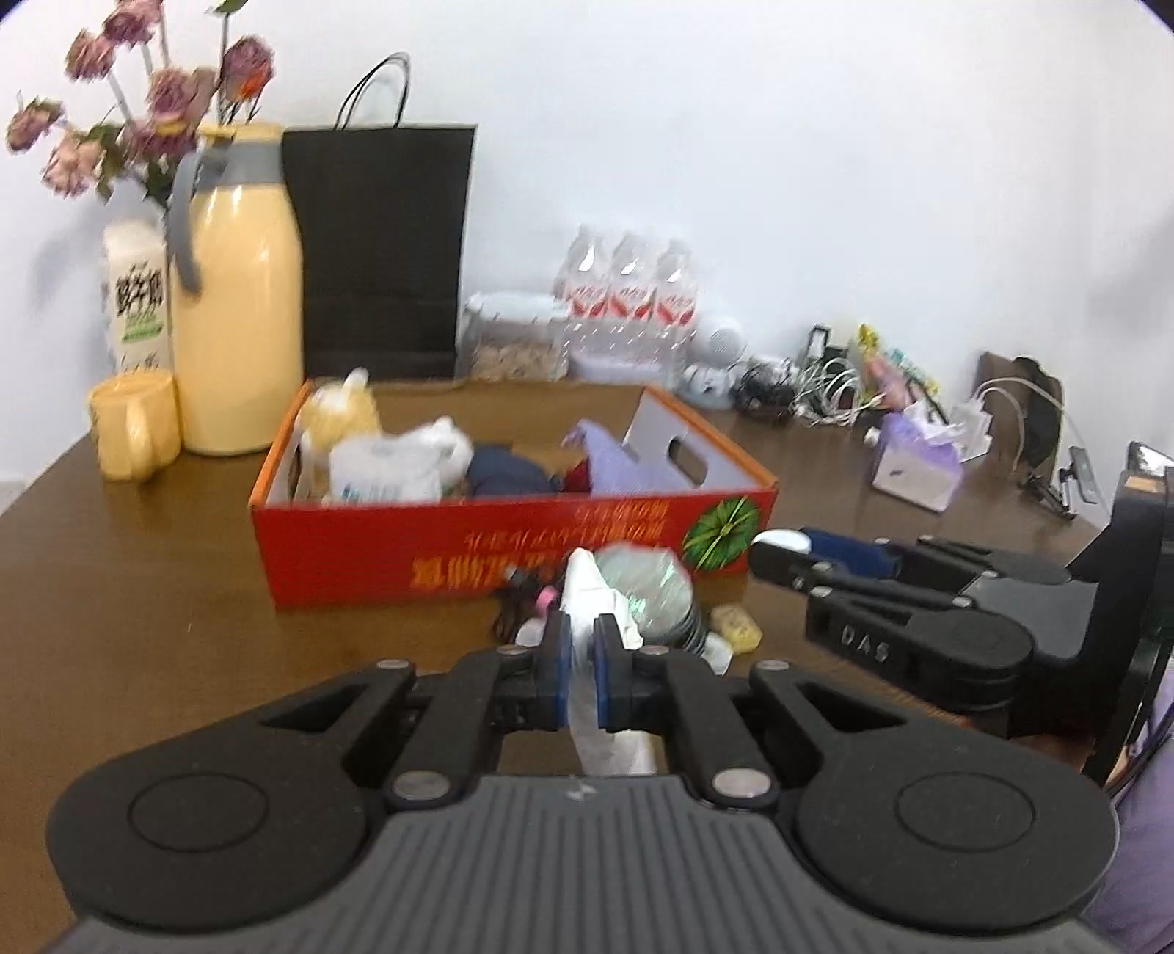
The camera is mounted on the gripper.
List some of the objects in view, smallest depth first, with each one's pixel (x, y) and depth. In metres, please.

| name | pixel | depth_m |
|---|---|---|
| red cardboard box | [312, 553] | 0.272 |
| yellow mug | [135, 431] | 0.341 |
| yellow thermos jug | [233, 237] | 0.370 |
| purple cloth | [613, 471] | 0.411 |
| black paper bag | [380, 213] | 0.516 |
| purple tissue pack | [912, 468] | 0.544 |
| clear plastic container | [503, 336] | 0.594 |
| clear plastic bottle | [582, 281] | 0.682 |
| clear plastic bottle | [632, 276] | 0.702 |
| clear plastic bottle | [676, 293] | 0.709 |
| clear plastic container | [646, 352] | 0.732 |

